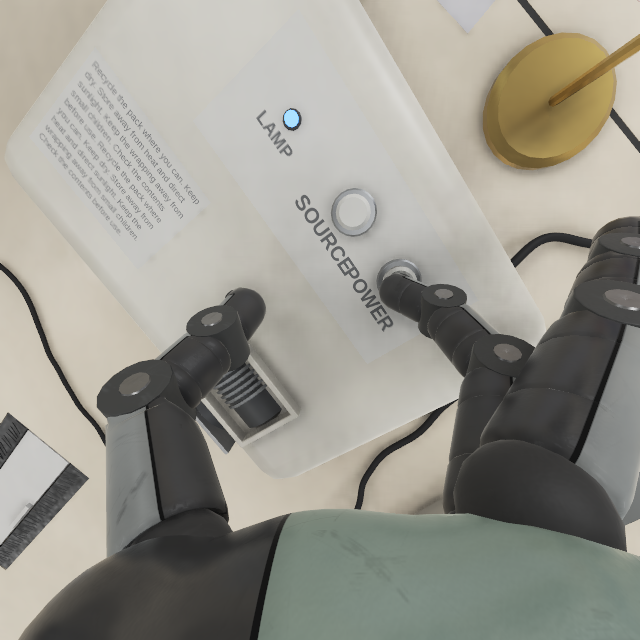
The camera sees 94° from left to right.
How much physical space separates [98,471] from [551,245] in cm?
50.6

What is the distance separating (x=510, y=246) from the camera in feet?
0.71

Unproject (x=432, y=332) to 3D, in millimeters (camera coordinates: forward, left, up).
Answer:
(108, -41, -5)

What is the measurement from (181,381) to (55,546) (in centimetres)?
53.6

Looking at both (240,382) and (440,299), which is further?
(240,382)

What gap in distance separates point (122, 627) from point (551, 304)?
0.28 meters

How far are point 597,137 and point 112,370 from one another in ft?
1.45

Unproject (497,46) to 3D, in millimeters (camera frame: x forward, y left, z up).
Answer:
(186, -111, 170)

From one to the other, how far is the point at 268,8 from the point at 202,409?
0.22 meters

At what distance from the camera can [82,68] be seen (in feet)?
0.47

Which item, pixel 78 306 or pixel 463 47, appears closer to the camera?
pixel 463 47

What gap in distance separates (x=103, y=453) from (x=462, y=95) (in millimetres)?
479

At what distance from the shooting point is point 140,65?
5.52 inches

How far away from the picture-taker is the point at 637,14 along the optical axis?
173 mm

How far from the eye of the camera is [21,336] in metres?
0.31

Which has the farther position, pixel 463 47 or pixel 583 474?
pixel 463 47

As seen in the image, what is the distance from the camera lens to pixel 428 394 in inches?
6.60

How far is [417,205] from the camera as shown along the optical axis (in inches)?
5.48

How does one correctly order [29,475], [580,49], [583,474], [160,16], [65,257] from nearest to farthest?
[583,474]
[160,16]
[580,49]
[65,257]
[29,475]

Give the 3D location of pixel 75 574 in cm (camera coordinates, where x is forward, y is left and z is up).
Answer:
(42.3, 34.6, -36.0)

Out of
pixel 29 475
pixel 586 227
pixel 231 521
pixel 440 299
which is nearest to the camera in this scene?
pixel 440 299

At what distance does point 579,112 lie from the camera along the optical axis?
0.592 ft

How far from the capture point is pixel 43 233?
0.27m
